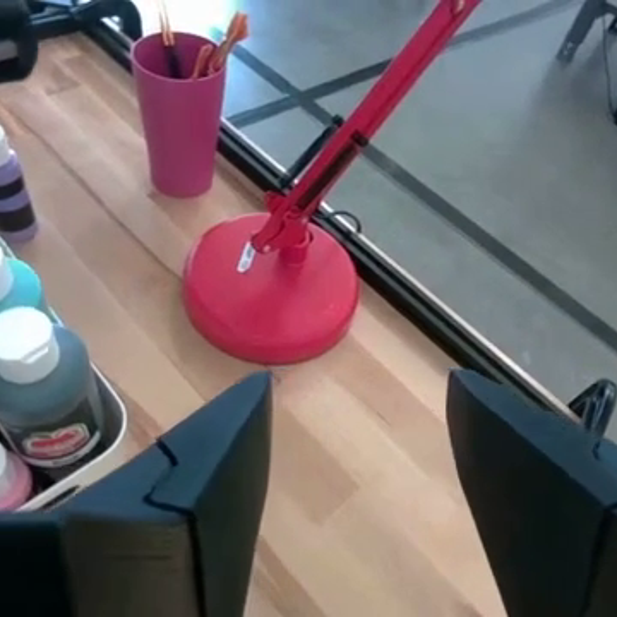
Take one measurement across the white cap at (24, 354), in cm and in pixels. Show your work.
Physical size ≈ 3.3 cm
Edges: (9, 309), (33, 380)
Size in the image = √((33 − 9)² + (380 − 309)²) = 75 px
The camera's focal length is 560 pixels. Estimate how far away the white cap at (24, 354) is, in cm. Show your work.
Depth = focal length × physical size / size in the image = 560 × 3.3 / 75 = 24.6 cm
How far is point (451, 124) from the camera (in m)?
2.223
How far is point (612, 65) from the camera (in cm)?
271.3
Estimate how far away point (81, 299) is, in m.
0.447
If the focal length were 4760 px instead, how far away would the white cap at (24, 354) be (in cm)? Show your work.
Depth = focal length × physical size / size in the image = 4760 × 3.3 / 75 = 209.4 cm
